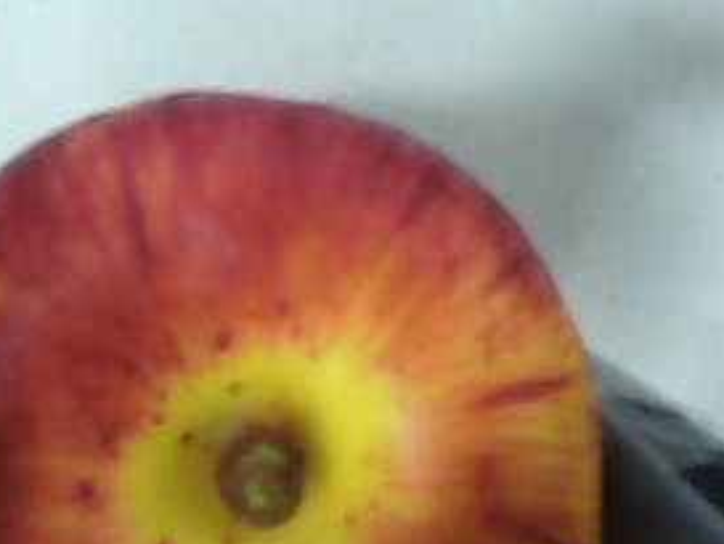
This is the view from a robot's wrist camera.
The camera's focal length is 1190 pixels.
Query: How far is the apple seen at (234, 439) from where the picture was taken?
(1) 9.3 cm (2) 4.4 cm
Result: 1
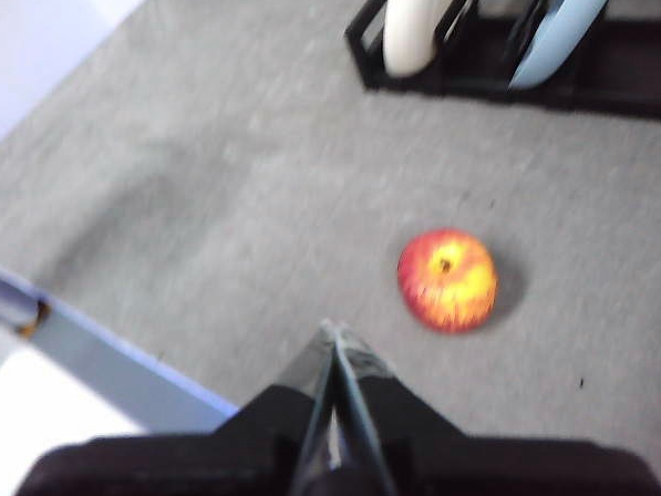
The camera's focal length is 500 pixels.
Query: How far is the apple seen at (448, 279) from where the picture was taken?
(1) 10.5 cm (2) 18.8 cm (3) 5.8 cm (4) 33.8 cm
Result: 4
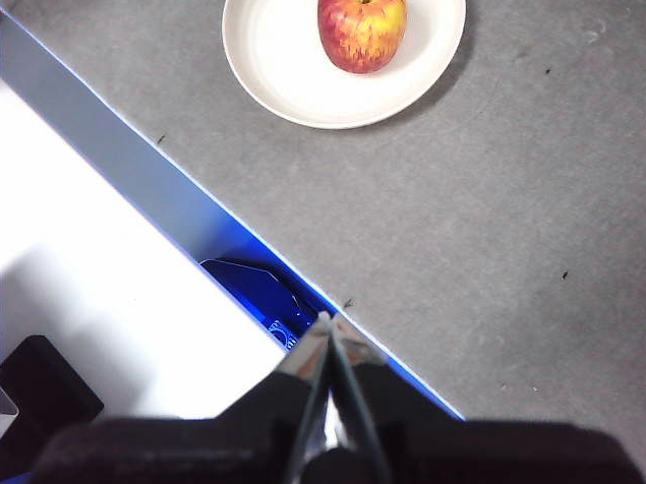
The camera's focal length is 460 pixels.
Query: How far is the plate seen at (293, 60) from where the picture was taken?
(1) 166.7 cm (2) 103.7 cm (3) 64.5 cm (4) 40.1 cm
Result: 4
